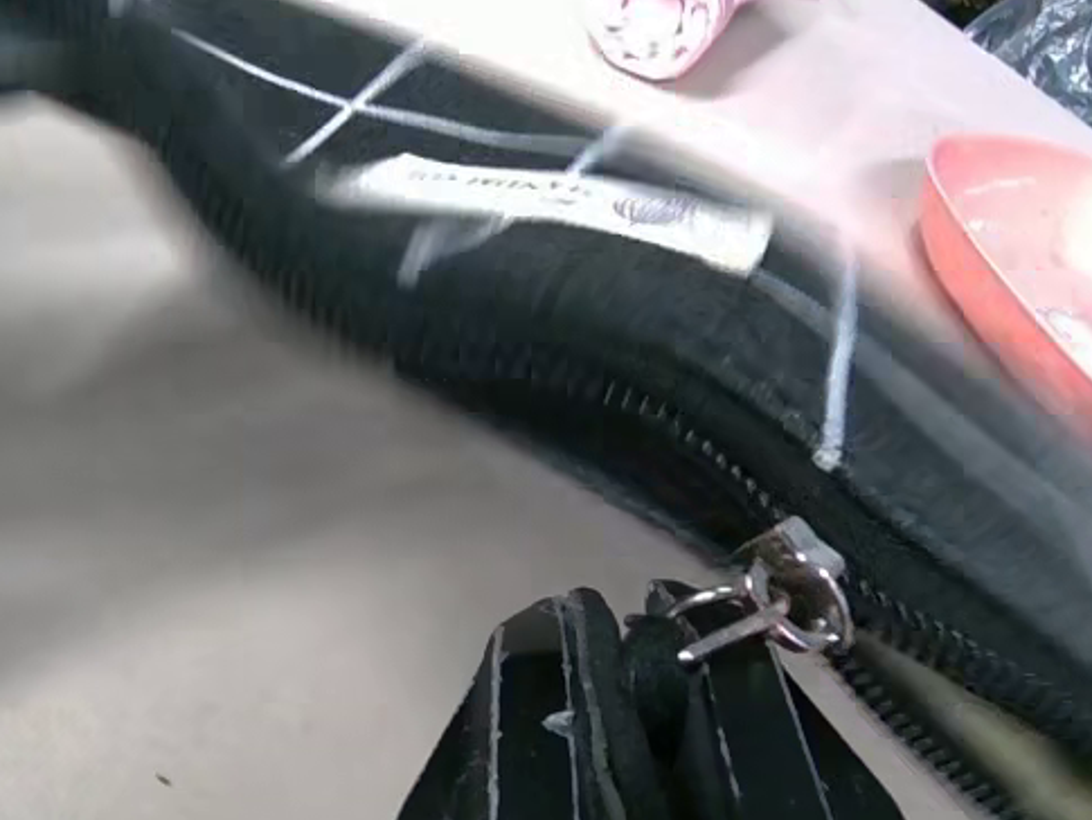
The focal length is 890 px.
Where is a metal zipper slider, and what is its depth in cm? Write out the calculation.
Position in the image: (789, 589)
Opposite edges: (674, 604), (837, 579)
Size in pixels = sqrt((837 - 674)**2 + (604 - 579)**2) = 165 px
Physical size ~ 1.5 cm
Distance from the camera = focal length * physical size / size in pixels = 890 * 1.5 / 165 = 8.1 cm
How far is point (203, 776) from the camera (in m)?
0.14
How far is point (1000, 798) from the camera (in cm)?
8.1
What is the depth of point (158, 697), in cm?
15.0
